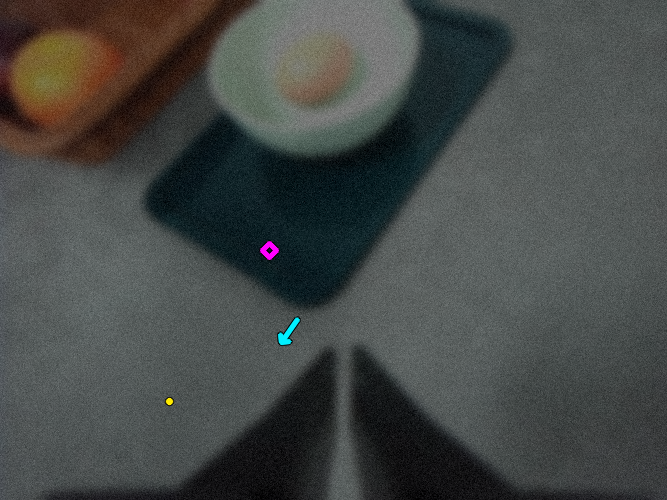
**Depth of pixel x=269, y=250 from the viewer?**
299 mm

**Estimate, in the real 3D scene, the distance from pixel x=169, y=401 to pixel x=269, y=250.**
104 mm

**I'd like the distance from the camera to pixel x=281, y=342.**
273 mm

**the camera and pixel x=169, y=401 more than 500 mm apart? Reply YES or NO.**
NO

